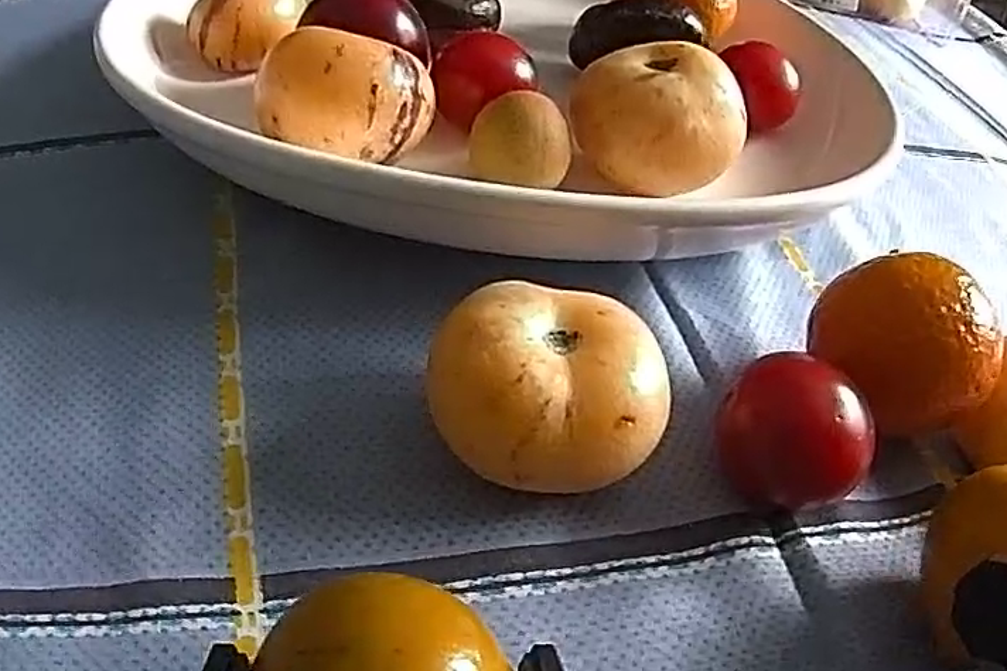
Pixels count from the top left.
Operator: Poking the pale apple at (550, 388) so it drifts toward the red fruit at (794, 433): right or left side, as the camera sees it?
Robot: Left.
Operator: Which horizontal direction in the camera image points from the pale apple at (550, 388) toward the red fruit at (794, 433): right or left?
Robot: Right.
